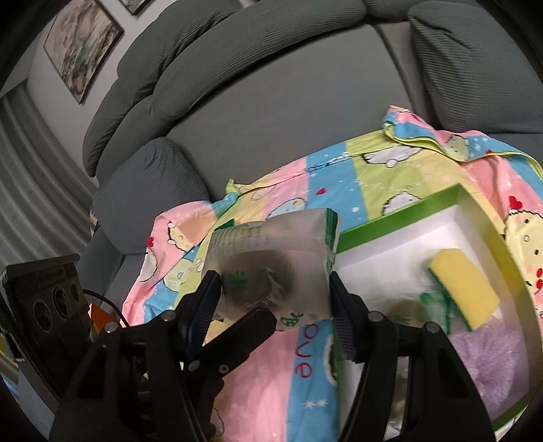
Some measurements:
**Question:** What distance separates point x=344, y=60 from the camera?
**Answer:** Approx. 40.0 centimetres.

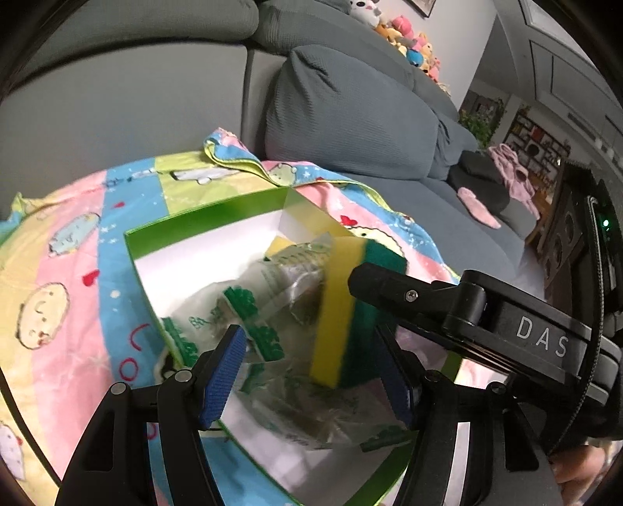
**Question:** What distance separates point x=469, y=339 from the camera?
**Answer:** Approx. 5.7 centimetres.

